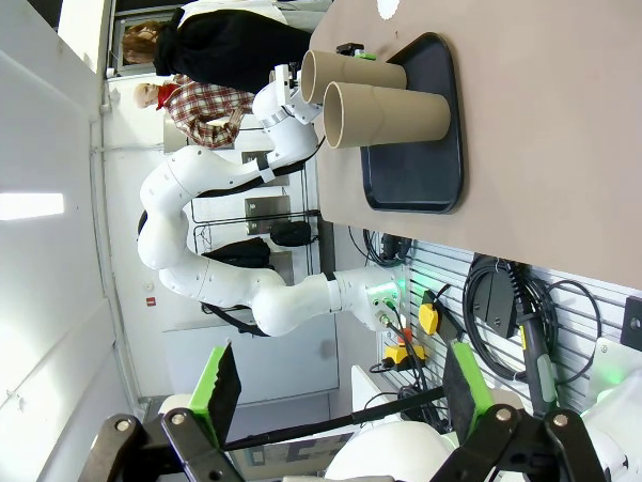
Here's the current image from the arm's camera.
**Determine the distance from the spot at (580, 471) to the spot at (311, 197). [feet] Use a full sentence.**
The direct distance between the spot at (580, 471) and the spot at (311, 197) works out to 14.9 feet.

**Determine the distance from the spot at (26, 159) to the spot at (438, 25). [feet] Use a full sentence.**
The direct distance between the spot at (26, 159) and the spot at (438, 25) works out to 9.6 feet.

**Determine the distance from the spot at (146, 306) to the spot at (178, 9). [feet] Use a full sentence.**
The direct distance between the spot at (146, 306) and the spot at (178, 9) works out to 10.9 feet.

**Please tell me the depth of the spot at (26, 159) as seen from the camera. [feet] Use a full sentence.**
In camera coordinates, the spot at (26, 159) has a depth of 7.3 feet.

